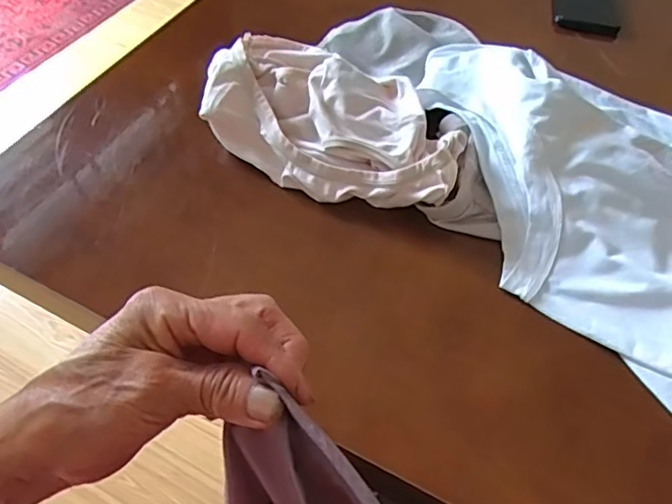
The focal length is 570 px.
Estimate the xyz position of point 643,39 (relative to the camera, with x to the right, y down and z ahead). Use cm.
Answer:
(35.7, -24.7, 64.0)

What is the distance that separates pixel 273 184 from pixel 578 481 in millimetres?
330

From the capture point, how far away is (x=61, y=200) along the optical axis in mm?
484

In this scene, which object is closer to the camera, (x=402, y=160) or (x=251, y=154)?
(x=402, y=160)

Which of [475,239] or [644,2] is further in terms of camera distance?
[644,2]

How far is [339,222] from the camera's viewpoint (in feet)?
1.59

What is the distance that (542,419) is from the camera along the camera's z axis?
1.230 ft

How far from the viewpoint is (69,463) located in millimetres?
237

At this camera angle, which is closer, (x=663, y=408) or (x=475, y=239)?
(x=663, y=408)

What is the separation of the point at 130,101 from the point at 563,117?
40.7 cm

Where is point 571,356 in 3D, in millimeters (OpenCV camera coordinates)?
(171, 76, 404)

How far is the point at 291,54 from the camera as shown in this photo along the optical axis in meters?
0.56

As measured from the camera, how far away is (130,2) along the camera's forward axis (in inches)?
73.34

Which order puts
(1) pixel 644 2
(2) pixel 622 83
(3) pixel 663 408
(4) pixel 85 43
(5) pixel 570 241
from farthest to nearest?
(4) pixel 85 43
(1) pixel 644 2
(2) pixel 622 83
(5) pixel 570 241
(3) pixel 663 408

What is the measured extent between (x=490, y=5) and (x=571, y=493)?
0.57 meters

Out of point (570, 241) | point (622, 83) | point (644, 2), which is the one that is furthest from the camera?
point (644, 2)

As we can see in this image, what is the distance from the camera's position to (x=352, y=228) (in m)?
0.48

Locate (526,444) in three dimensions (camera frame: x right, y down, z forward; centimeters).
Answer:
(12.5, 12.7, 36.7)

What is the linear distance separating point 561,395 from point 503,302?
8.1 cm

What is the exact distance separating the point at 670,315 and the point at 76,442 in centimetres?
39.7

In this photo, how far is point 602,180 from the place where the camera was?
0.46 m

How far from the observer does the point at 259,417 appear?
236 millimetres

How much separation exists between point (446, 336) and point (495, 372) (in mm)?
43
